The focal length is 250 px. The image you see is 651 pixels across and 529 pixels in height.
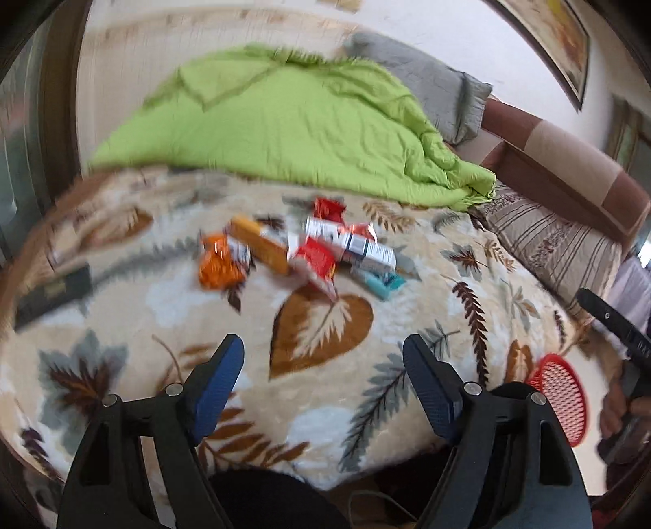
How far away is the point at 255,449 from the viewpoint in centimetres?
17.8

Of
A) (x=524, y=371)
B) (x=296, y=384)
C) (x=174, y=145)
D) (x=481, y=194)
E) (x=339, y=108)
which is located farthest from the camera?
(x=481, y=194)

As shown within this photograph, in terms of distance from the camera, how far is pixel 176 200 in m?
0.42

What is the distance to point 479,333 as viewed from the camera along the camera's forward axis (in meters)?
0.34

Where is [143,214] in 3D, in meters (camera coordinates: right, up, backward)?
(-0.327, 0.101, -0.358)

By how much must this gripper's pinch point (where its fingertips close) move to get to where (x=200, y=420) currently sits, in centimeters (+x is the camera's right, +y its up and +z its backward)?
(-4.0, -1.4, 6.7)

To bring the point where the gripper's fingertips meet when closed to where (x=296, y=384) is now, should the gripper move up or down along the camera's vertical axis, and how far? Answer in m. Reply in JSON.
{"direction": "down", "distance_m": 0.079}

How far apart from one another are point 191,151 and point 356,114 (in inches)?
20.11

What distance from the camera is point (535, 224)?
0.63m

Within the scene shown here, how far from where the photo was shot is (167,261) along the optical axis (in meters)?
0.31

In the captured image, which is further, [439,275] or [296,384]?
[439,275]

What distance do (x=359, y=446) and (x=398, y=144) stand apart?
0.82m

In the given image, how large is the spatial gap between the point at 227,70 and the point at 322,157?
0.40m

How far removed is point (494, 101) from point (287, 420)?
1513 millimetres

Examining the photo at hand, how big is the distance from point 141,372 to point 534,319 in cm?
69.7

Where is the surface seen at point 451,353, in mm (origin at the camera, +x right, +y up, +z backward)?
(178, -115, -303)

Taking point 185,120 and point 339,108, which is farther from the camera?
point 339,108

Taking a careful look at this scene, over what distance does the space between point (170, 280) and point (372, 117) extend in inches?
29.86

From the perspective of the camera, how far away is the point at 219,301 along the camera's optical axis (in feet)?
0.92

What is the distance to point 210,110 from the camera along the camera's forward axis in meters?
0.50

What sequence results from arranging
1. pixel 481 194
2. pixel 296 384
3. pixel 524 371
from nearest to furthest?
pixel 296 384 < pixel 524 371 < pixel 481 194

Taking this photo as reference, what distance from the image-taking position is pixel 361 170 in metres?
0.66

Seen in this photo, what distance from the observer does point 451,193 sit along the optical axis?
0.74 m

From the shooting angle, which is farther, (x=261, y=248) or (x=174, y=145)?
(x=174, y=145)

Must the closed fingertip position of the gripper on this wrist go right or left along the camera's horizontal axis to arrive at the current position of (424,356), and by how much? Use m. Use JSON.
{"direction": "right", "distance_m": 0.039}

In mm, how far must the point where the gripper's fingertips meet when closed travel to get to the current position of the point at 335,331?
167

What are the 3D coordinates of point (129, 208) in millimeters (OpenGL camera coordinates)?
(-366, 117, -354)
